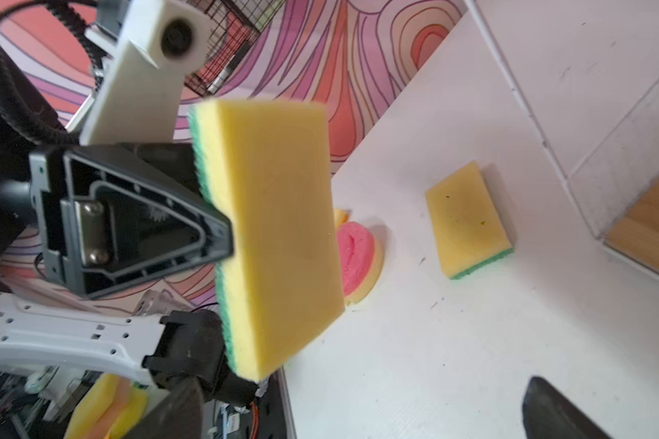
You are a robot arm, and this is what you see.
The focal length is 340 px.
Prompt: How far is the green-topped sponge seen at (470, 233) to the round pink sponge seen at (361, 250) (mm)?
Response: I'd say 142 millimeters.

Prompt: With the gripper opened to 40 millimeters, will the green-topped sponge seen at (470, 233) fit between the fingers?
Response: No

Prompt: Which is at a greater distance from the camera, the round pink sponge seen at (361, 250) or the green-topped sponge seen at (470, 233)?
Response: The more distant is the round pink sponge.

